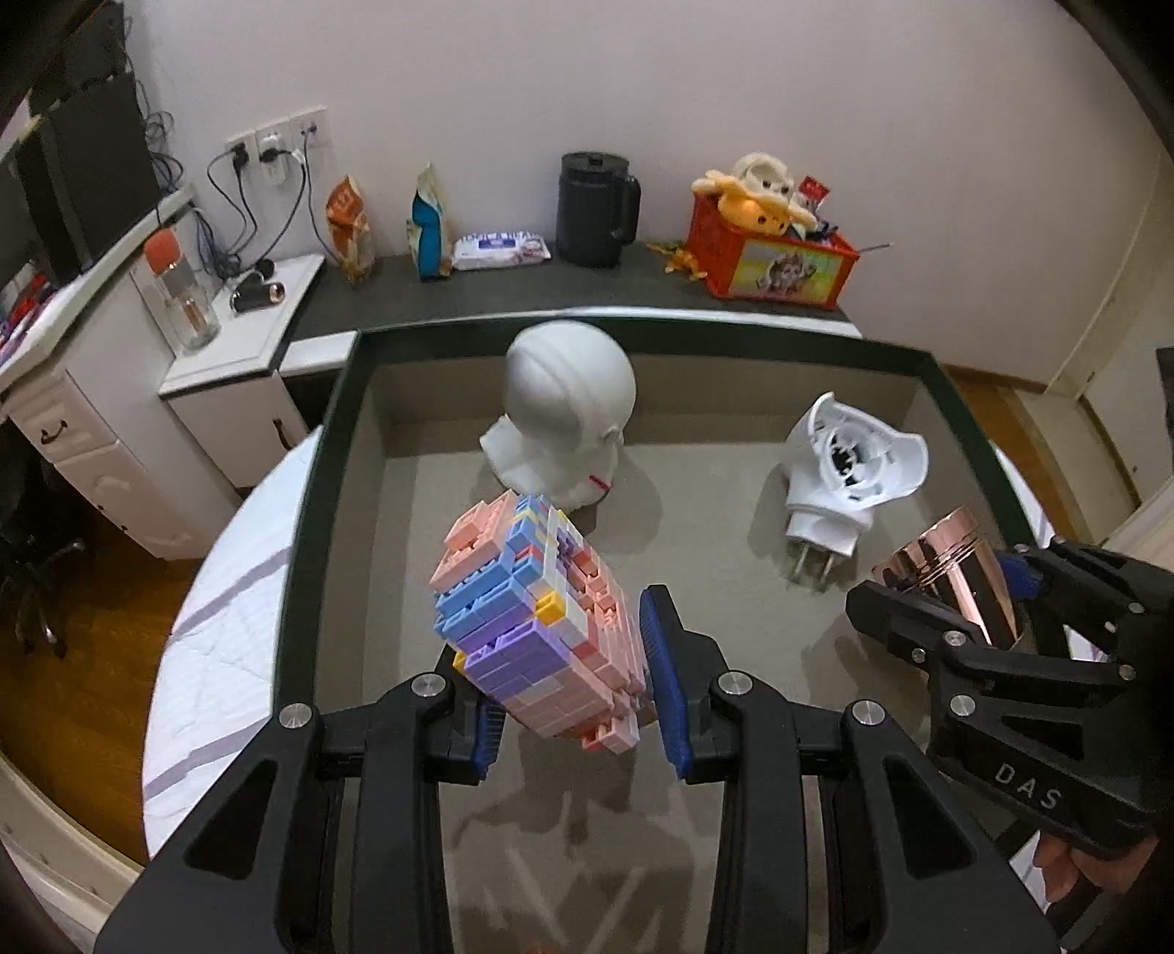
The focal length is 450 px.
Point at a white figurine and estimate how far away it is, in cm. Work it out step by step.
Position in the image: (556, 439)
Edges: (504, 396), (621, 432)
Apparent size = sqrt((621 - 504)**2 + (432 - 396)**2) = 122 px
Real size ~ 3.9 cm
Distance from the camera = focal length * real size / apparent size = 450 * 3.9 / 122 = 14.4 cm
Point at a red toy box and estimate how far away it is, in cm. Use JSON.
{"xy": [743, 263], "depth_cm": 76.9}
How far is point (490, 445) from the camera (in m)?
0.164
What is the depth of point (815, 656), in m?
0.150
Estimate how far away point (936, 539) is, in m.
0.112
